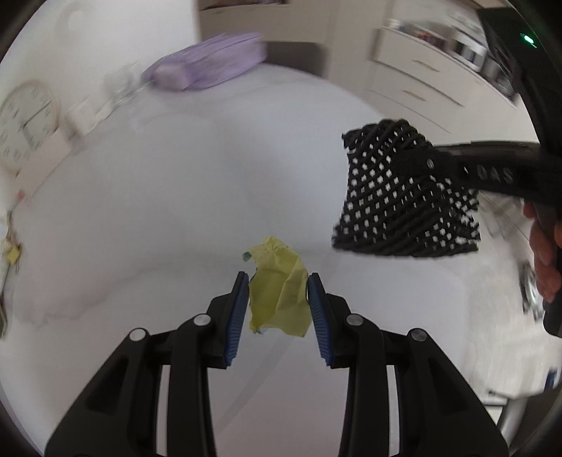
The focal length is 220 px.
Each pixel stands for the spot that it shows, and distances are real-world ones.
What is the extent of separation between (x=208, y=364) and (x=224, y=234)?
0.19m

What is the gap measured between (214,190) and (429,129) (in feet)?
6.07

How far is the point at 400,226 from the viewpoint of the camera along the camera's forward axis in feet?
0.43

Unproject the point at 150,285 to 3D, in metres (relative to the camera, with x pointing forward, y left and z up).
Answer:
(0.206, 0.139, -0.062)

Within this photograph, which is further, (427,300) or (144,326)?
(427,300)

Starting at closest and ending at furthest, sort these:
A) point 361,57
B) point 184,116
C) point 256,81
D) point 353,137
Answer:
point 353,137 → point 184,116 → point 256,81 → point 361,57

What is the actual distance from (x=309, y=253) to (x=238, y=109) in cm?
32.1

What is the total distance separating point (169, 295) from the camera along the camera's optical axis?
7.97 inches

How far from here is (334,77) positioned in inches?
56.01

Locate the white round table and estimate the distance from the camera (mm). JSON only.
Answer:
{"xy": [158, 197], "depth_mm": 266}

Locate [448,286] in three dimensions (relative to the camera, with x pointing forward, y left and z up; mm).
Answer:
(211, -226, -74)

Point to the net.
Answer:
[397,197]

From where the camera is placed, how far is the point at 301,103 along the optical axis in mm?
396

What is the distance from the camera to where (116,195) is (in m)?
0.27

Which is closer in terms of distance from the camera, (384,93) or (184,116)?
(184,116)

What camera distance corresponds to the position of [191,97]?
415 millimetres

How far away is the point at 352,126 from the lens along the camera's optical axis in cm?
36.1

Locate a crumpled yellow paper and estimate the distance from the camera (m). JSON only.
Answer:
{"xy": [279, 299], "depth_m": 0.110}

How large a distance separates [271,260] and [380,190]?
0.287 feet

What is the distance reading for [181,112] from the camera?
14.92 inches
